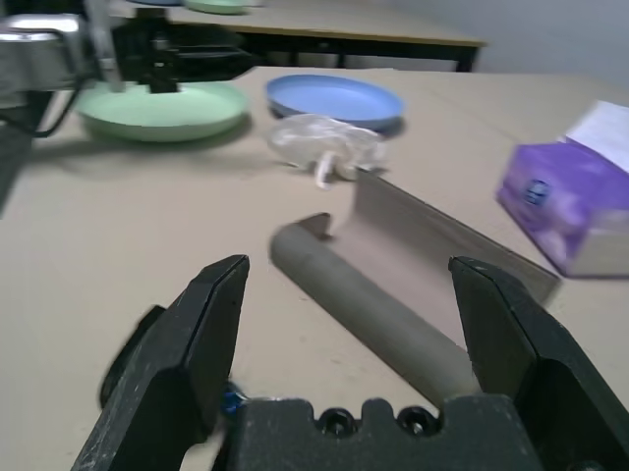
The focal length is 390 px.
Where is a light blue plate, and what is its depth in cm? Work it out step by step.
Pixel: (359, 103)
Edges: (267, 89), (402, 110)
Size in the image = sqrt((402 - 267)^2 + (110 - 89)^2) = 137 px
Real size: about 18.1 cm
Depth = focal length * real size / size in the image = 390 * 18.1 / 137 = 51.5 cm
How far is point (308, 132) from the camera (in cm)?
36.5
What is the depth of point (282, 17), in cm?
118.1
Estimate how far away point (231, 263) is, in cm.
11.0
